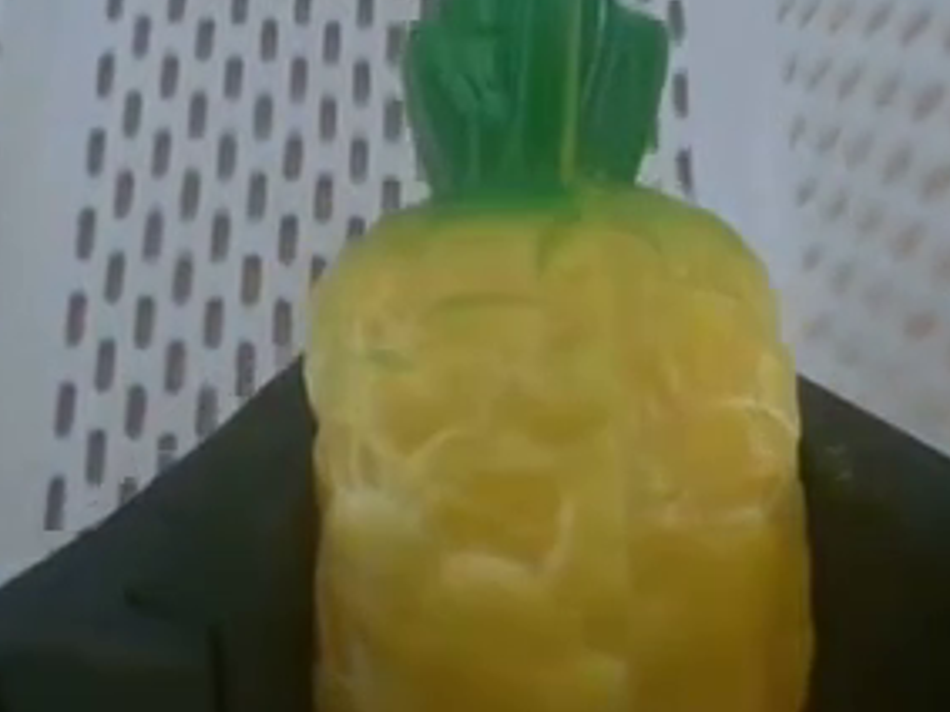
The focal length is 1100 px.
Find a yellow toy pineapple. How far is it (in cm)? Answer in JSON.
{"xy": [548, 364], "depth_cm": 8.3}
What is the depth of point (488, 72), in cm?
9.8
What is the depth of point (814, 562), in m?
0.08
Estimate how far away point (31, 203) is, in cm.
18.2
